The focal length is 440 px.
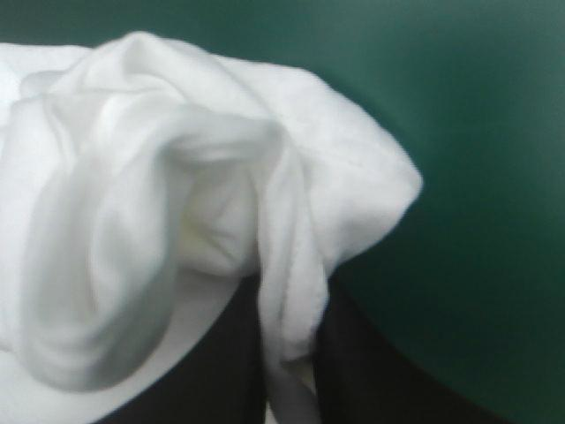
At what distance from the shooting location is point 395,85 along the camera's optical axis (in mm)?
97

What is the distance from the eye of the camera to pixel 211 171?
105 millimetres

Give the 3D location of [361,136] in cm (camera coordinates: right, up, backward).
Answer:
(1.8, 1.3, -10.1)

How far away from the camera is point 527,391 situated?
108mm

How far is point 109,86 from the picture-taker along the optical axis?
0.106m

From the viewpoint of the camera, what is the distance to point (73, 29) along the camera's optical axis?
0.123 m

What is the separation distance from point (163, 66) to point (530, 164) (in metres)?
0.085

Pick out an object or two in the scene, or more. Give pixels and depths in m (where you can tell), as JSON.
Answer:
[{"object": "teal-green cover", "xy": [477, 132], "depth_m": 0.094}, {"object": "T-shirt", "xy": [177, 177]}]

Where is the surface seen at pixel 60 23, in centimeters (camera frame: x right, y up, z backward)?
(-6.2, 4.7, -12.4)

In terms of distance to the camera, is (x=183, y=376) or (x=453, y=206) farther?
(x=453, y=206)

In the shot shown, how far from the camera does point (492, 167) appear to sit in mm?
95

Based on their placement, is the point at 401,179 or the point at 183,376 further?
the point at 401,179

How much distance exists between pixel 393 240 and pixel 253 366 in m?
0.046

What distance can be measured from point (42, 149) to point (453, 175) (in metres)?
0.097

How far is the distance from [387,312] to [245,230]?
0.043 m

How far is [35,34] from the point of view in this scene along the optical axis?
0.128m

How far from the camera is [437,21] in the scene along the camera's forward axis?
0.091 metres
